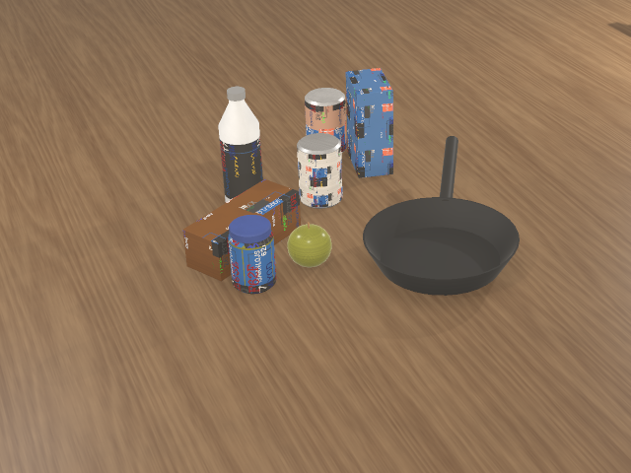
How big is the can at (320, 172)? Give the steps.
True size ≈ 12.6 cm
Edges: (318, 133), (322, 208)
Apparent size = √((322 − 318)² + (208 − 133)²) = 75 px
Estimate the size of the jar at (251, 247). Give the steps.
True size ≈ 11.7 cm
Edges: (249, 215), (254, 292)
Apparent size = √((254 − 249)² + (292 − 215)²) = 77 px
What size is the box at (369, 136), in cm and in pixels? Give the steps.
True size ≈ 18.9 cm
Edges: (369, 69), (369, 176)
Apparent size = 176 − 69 = 107 px
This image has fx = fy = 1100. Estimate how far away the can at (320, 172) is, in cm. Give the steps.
Distance = focal length × true size ÷ apparent size = 1100 × 12.6 ÷ 75 = 184.8 cm
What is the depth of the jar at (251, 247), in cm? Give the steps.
Distance = focal length × true size ÷ apparent size = 1100 × 11.7 ÷ 77 = 167.1 cm
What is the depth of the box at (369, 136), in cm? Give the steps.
Distance = focal length × true size ÷ apparent size = 1100 × 18.9 ÷ 107 = 194.3 cm
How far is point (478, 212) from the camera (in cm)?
177.8
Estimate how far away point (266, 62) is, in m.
2.42
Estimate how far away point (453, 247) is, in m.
1.75
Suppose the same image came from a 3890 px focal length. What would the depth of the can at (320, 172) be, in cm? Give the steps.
Distance = focal length × true size ÷ apparent size = 3890 × 12.6 ÷ 75 = 653.5 cm
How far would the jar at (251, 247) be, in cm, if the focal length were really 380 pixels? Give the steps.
Distance = focal length × true size ÷ apparent size = 380 × 11.7 ÷ 77 = 57.7 cm
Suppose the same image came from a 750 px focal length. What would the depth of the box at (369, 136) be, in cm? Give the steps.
Distance = focal length × true size ÷ apparent size = 750 × 18.9 ÷ 107 = 132.5 cm
